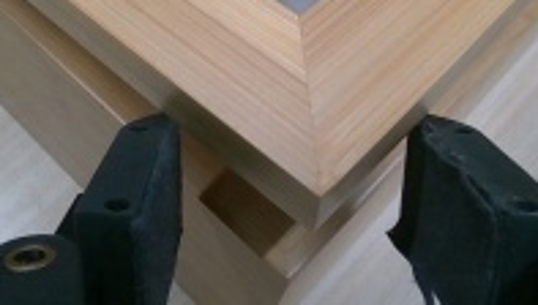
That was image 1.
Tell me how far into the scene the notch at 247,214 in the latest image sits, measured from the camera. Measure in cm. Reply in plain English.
Around 9.5 centimetres.
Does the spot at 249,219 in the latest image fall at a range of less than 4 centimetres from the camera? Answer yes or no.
No
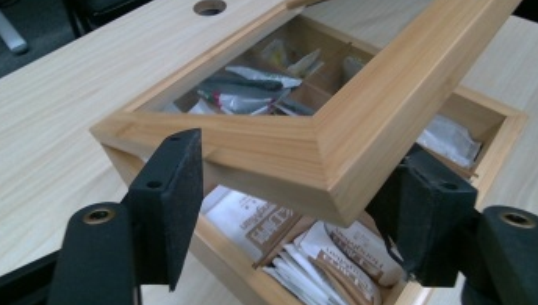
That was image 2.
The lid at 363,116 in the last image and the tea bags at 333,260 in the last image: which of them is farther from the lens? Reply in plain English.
I think the tea bags.
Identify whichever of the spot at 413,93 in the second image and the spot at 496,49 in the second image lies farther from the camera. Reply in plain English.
I'd go with the spot at 496,49 in the second image.
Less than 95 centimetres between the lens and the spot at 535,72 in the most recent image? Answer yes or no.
Yes
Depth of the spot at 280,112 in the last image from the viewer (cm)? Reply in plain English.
Looks like 25.8 centimetres.
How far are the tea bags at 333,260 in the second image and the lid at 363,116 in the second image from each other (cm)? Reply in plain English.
Looks like 14.9 centimetres.
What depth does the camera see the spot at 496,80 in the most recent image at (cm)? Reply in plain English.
It's 38.8 centimetres away.
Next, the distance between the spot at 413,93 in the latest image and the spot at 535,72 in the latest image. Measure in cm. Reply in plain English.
Around 41.8 centimetres.
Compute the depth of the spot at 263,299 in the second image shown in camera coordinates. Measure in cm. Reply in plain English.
Around 18.5 centimetres.
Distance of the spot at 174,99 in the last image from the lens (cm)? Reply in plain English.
The depth is 26.8 centimetres.
